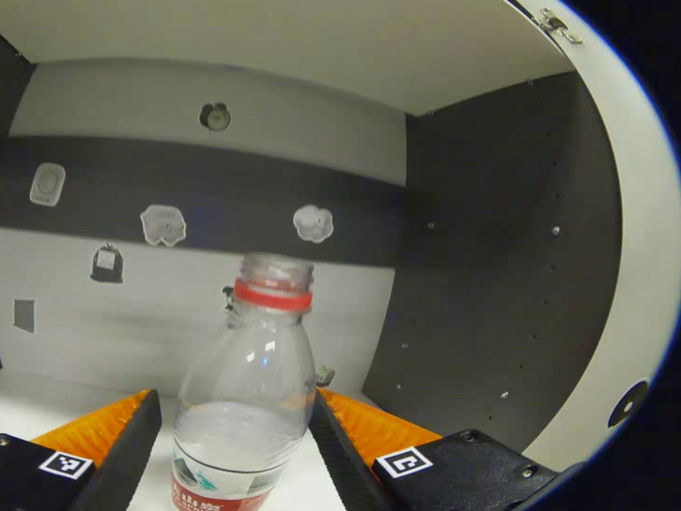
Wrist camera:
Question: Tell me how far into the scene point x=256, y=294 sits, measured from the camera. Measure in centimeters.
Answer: 9.9 cm

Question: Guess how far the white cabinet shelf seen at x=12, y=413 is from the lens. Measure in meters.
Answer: 0.114 m

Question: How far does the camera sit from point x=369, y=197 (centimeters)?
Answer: 35.1 cm

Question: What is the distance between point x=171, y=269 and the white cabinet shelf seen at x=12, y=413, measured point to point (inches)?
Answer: 10.2 in

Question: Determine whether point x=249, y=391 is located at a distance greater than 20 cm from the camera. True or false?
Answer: false

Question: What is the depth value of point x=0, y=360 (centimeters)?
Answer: 15.5 cm

